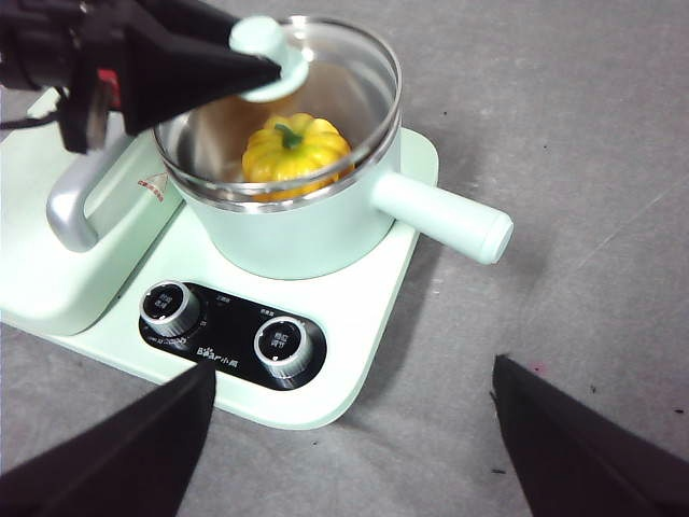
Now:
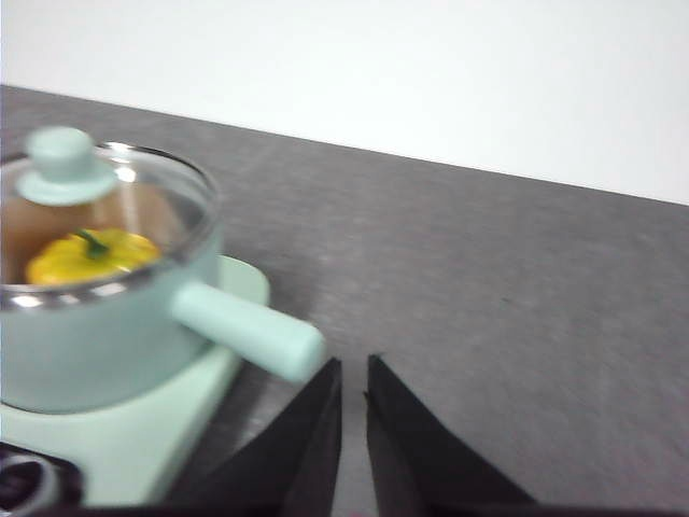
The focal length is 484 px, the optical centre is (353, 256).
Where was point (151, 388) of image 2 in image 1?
[355, 259]
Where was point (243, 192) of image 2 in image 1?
[392, 39]
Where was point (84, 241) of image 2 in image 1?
[282, 133]
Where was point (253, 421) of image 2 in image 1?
[435, 281]
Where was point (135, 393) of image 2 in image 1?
[344, 264]
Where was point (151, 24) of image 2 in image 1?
out of view
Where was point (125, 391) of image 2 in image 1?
[337, 263]
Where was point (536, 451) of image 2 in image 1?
out of view
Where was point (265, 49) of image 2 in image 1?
out of view
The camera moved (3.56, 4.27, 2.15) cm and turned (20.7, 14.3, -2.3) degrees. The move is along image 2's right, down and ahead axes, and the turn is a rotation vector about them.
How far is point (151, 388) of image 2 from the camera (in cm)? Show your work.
Same point in image 1: (355, 259)
Lens distortion: small
With the camera's turn undone = (355, 259) rotated by (-20.7, -14.3, 2.3) degrees = (222, 444)
Shift in x = 222 - 151 = 71 px
Pixels from centre = 222 - 353 = -131 px
Depth = (focal length * move right - pixels from centre * move ahead) / shift = (484 * 3.56 - (-131) * 2.15) / 71 = (1723.04 - (-281.65)) / 71 = 2004.69 / 71 = 28.2 cm
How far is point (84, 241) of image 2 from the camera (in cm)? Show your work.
Same point in image 1: (282, 133)
Lens distortion: small
With the camera's turn undone = (282, 133) rotated by (-20.7, -14.3, 2.3) degrees = (155, 304)
Shift in x = 155 - 84 = 71 px
Pixels from centre = 155 - 353 = -198 px
Depth = (focal length * move right - pixels from centre * move ahead) / shift = (484 * 3.56 - (-198) * 2.15) / 71 = (1723.04 - (-425.7)) / 71 = 2148.74 / 71 = 30.3 cm
